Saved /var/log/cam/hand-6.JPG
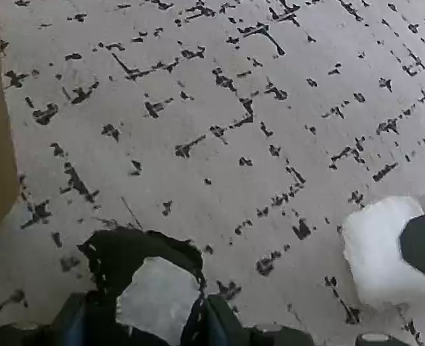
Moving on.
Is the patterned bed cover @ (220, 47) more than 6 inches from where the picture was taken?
yes
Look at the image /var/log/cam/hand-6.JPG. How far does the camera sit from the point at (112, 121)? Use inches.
~7.8 inches
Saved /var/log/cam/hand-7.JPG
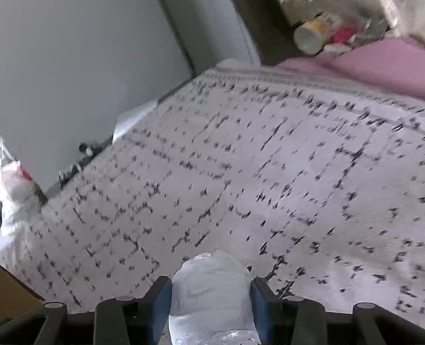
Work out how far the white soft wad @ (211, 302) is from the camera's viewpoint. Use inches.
~4.8 inches
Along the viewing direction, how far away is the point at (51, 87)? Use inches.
~47.1 inches
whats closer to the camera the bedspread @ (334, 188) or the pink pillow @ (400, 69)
the bedspread
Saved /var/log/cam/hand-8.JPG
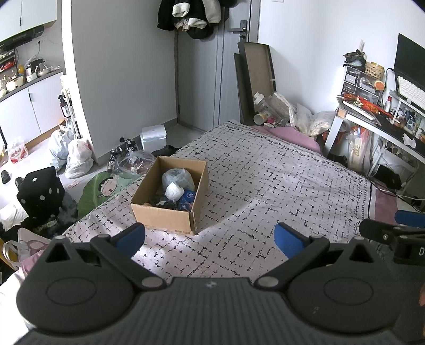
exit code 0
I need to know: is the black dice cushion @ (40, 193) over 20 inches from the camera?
yes
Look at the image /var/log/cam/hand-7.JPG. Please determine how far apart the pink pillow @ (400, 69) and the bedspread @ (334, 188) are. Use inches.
~9.3 inches
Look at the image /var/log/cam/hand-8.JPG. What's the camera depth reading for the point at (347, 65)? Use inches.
~29.2 inches
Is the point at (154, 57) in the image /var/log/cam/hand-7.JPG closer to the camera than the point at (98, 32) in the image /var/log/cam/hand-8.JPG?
no
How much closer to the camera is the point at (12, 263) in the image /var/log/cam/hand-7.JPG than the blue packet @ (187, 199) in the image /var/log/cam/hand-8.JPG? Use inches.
5.5 inches
